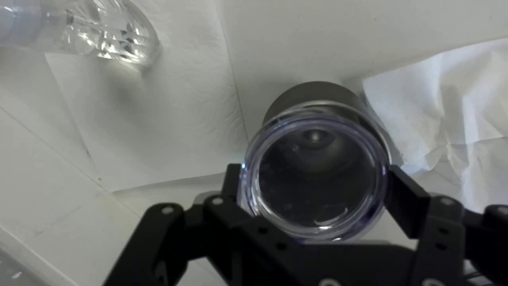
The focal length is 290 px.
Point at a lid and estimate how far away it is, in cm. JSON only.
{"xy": [312, 185], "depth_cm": 18.3}
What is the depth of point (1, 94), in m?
0.324
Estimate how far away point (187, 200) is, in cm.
32.4
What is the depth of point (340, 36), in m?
0.247
